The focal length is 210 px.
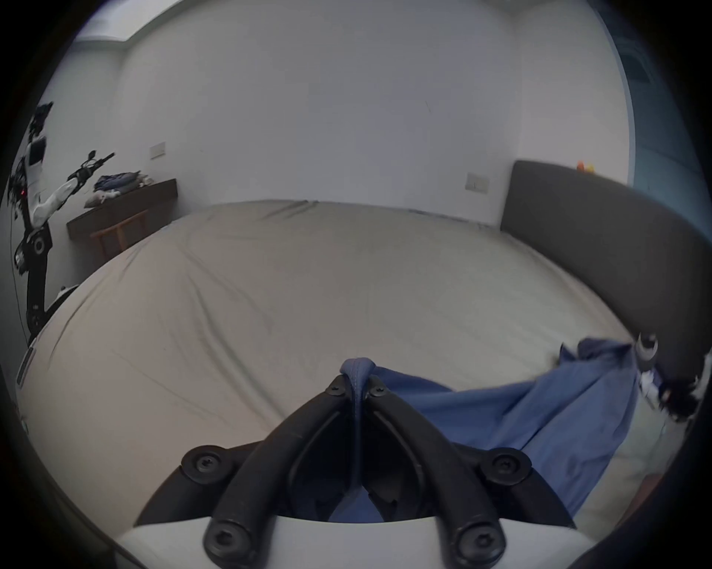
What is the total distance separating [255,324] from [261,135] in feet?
3.77

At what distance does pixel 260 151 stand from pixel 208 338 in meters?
1.14

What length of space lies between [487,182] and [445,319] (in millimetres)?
1229

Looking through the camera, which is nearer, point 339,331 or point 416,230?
point 339,331

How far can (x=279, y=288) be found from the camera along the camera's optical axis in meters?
0.40

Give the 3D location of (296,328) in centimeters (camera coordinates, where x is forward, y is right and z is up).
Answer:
(31.1, -9.1, -6.6)

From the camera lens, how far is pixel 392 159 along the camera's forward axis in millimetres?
1032

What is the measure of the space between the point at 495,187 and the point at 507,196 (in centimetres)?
10.0

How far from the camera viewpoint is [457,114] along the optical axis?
86.5cm

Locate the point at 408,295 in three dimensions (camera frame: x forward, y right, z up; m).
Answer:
(0.415, 0.105, -0.019)

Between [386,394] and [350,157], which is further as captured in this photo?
[350,157]

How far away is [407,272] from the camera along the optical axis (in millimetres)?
499

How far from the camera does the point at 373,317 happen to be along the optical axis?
348mm

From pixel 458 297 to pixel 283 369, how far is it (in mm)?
365

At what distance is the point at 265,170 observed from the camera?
102.6 centimetres

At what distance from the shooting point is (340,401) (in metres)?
0.08

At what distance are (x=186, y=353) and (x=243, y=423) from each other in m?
0.15

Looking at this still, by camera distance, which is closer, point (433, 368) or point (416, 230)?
point (433, 368)

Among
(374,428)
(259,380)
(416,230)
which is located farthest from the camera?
(416,230)

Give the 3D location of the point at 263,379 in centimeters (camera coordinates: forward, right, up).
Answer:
(23.0, -11.5, -11.6)

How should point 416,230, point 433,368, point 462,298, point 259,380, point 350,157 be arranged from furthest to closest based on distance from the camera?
point 350,157
point 416,230
point 462,298
point 433,368
point 259,380

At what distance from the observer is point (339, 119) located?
0.90 m

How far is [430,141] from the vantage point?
97.1 centimetres
